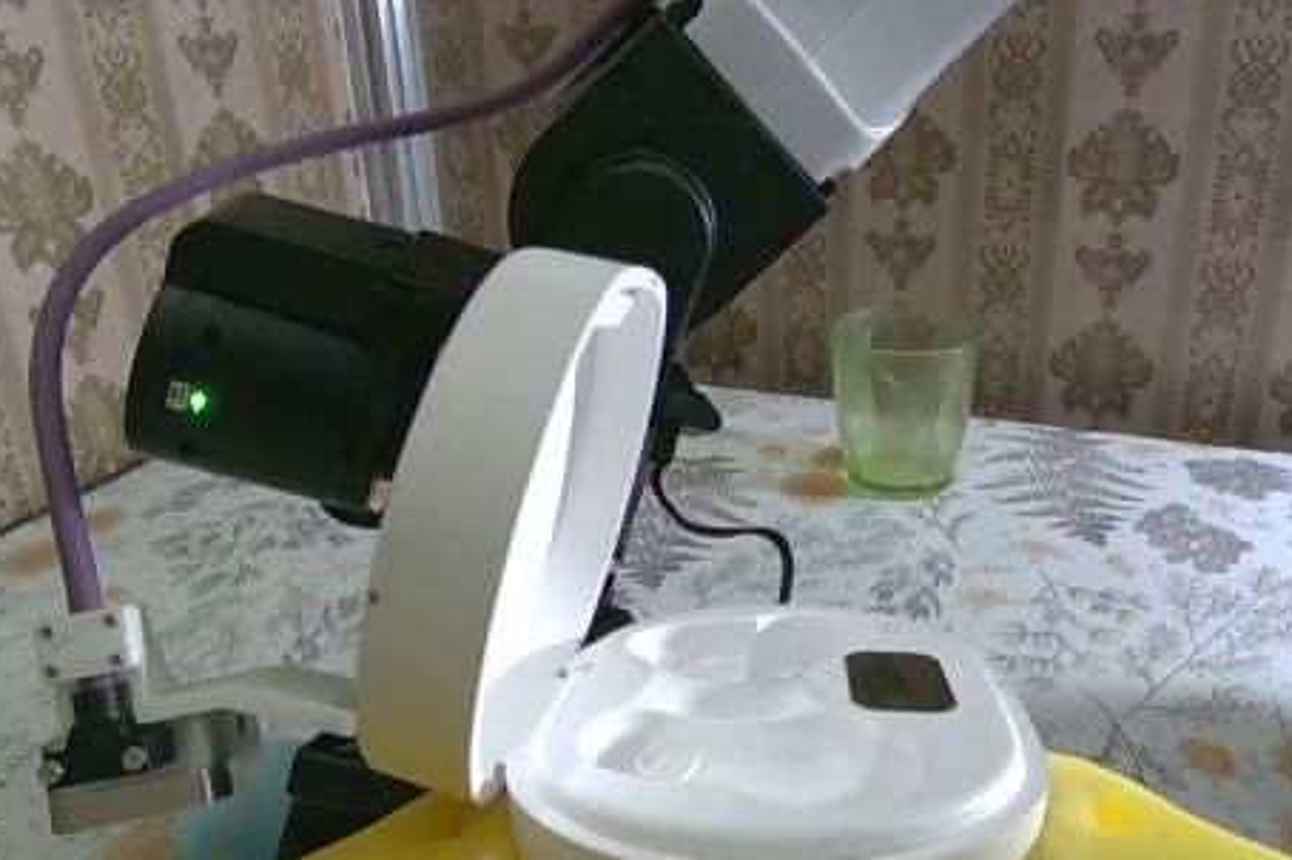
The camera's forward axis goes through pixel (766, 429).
What are the camera-frame x, y, z coordinates of the green cup, in inches? The axes are x right, y down, z forward. (2.9, -0.6, 23.4)
Estimate the camera-relative 3D coordinates of the lid. Units: inches. Axes: x right, y down, z forward. (-0.6, 0.2, 2.7)
